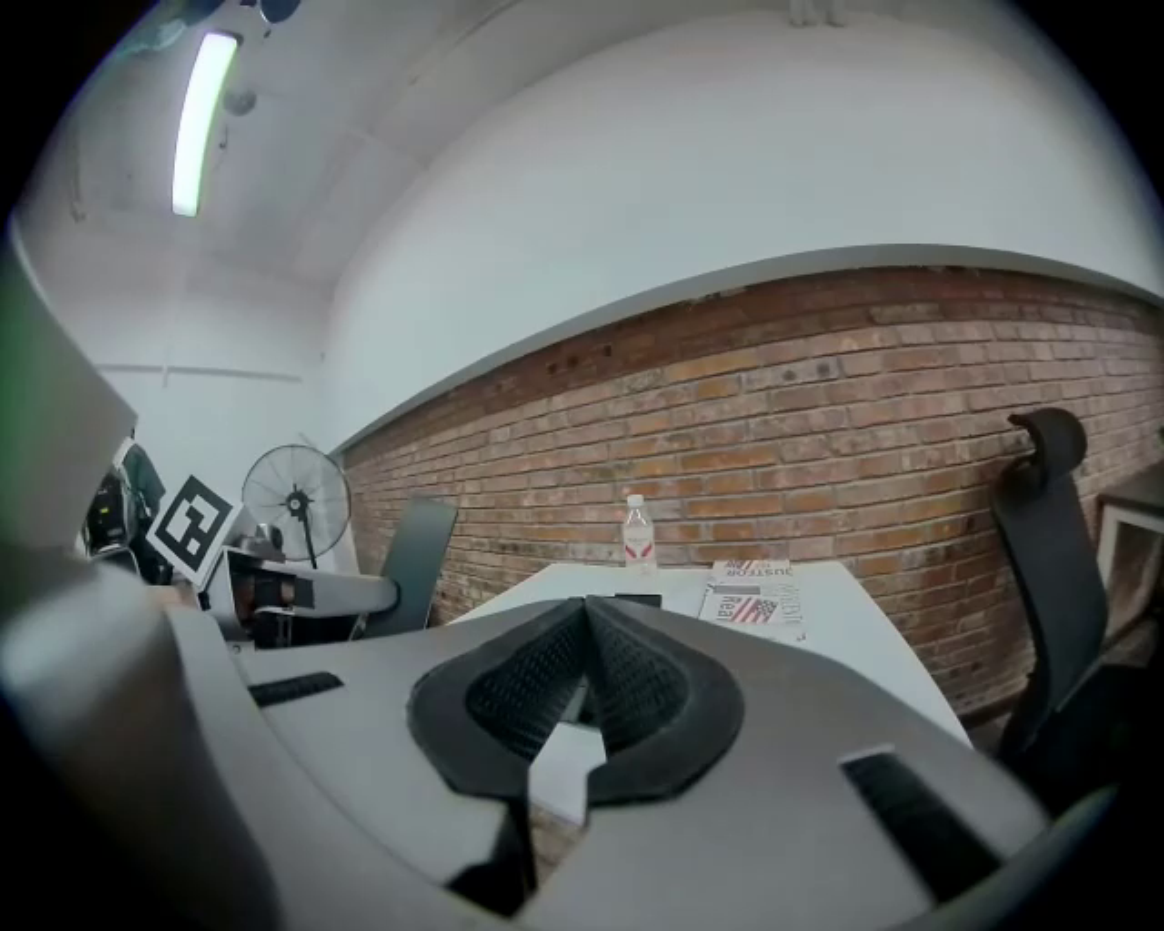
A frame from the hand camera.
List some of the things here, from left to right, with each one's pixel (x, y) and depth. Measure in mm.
1. black office chair: [415, 559]; 206 mm
2. clear plastic bottle: [637, 528]; 527 mm

